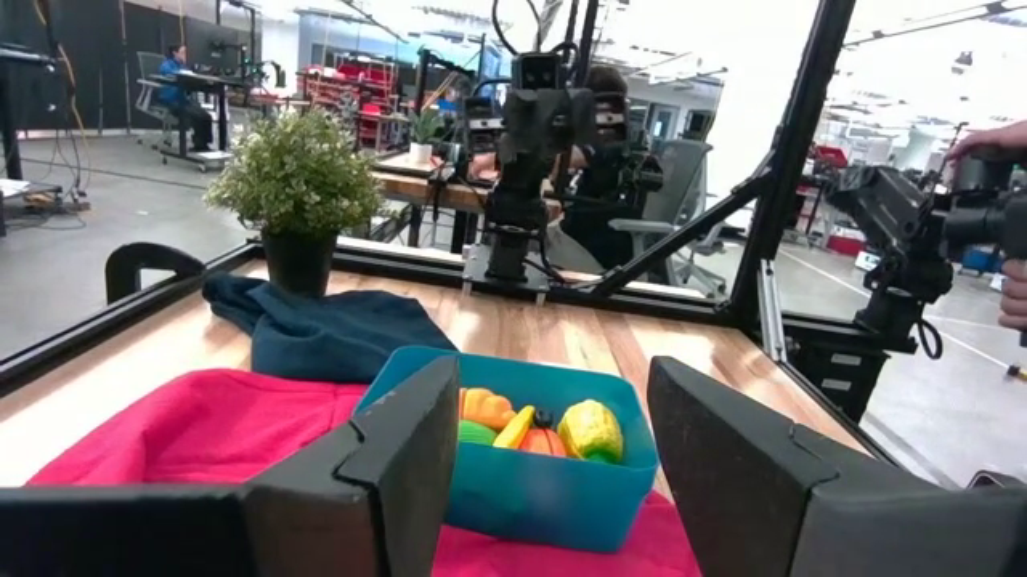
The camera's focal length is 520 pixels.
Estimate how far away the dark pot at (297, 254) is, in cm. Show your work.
Physical size ≈ 6.9 cm
Opposite edges: (268, 264), (329, 265)
Size in pixels = √((329 − 268)² + (265 − 264)²) = 61 px
Distance from the camera = focal length × physical size ÷ size in pixels = 520 × 6.9 ÷ 61 = 58.8 cm
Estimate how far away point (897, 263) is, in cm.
77.5
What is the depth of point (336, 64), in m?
4.860
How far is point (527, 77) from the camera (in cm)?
63.6
